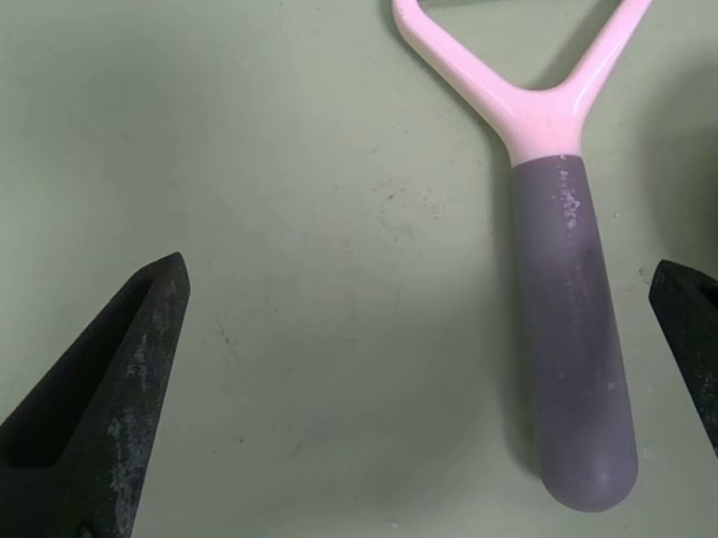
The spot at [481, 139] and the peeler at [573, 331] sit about 5.6 cm from each other.
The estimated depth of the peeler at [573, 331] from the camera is 14.5 cm.
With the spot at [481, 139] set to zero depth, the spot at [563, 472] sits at -2.3 cm.
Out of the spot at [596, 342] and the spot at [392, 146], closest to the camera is the spot at [596, 342].
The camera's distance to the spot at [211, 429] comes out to 16.6 cm.
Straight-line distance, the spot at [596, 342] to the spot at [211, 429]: 10.1 cm.
